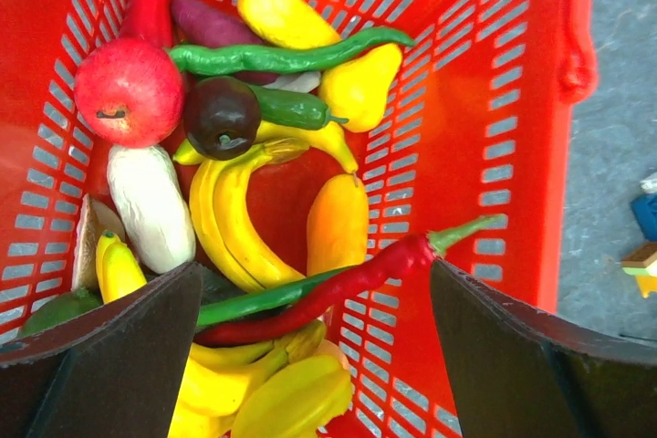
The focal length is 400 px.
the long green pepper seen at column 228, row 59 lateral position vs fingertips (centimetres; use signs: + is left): +7
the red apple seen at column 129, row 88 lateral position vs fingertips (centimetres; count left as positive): +13
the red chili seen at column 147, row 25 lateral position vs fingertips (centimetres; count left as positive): +14
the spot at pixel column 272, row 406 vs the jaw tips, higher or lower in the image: lower
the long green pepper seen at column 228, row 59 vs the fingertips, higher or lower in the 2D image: higher
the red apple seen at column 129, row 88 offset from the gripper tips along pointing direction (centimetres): 16
